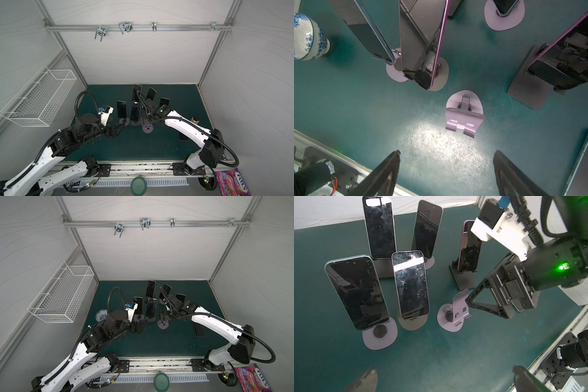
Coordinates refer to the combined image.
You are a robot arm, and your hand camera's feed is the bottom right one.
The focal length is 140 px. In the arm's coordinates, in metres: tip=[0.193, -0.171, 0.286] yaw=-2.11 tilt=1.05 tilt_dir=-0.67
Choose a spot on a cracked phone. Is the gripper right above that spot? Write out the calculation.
Cracked phone: pixel (410, 284)
Going straight down, the gripper lands at: (416, 387)
Gap right in the picture ≈ -0.040 m
Gap up in the picture ≈ 0.189 m
Picture right, in the arm's axes = (cos(yaw), sin(yaw)) = (cos(-2.11), sin(-2.11)) = (-0.513, -0.858)
Picture up, in the arm's axes = (-sin(yaw), cos(yaw)) = (0.858, -0.513)
Move = gap right × picture right + gap up × picture up = -0.040 × (-0.513, -0.858) + 0.189 × (0.858, -0.513) = (0.183, -0.063) m
New position = tip + move = (0.193, -0.171) + (0.183, -0.063) = (0.376, -0.234) m
Length of the move = √(0.183² + (-0.063)²) = 0.194 m
Lined up (within 0.02 m)? 0.194 ≥ 0.02, so no
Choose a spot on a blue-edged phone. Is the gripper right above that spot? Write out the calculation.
Blue-edged phone: pixel (356, 292)
Going straight down, the gripper lands at: (416, 387)
Gap right in the picture ≈ -0.132 m
Gap up in the picture ≈ 0.139 m
Picture right, in the arm's axes = (cos(yaw), sin(yaw)) = (cos(-2.11), sin(-2.11)) = (-0.513, -0.858)
Picture up, in the arm's axes = (-sin(yaw), cos(yaw)) = (0.858, -0.513)
Move = gap right × picture right + gap up × picture up = -0.132 × (-0.513, -0.858) + 0.139 × (0.858, -0.513) = (0.187, 0.042) m
New position = tip + move = (0.193, -0.171) + (0.187, 0.042) = (0.380, -0.129) m
Length of the move = √(0.187² + 0.042²) = 0.192 m
Lined up (within 0.02 m)? 0.192 ≥ 0.02, so no
